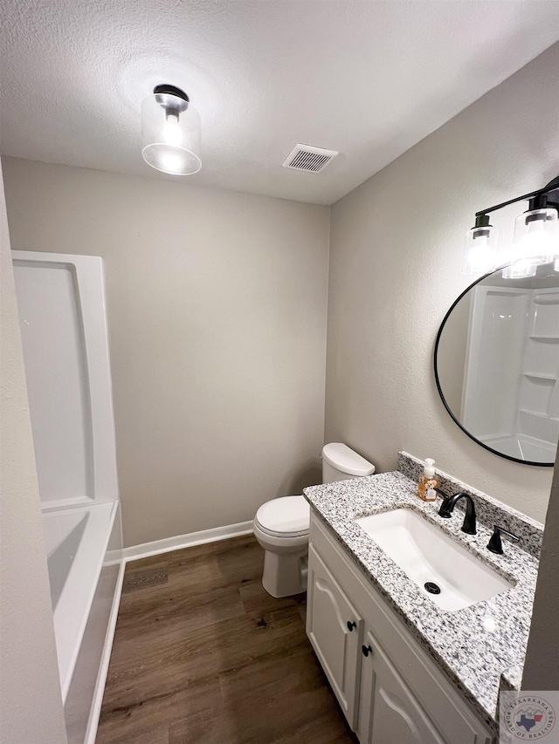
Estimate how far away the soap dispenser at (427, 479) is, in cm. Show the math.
Endpoints: (429, 458), (426, 501)
True span ≈ 19.9 cm
Apparent span = √((429 - 426)² + (501 - 458)²) = 43 px
Focal length ≈ 310 px
Distance = focal length × true span / apparent span = 310 × 19.9 / 43 = 143.5 cm
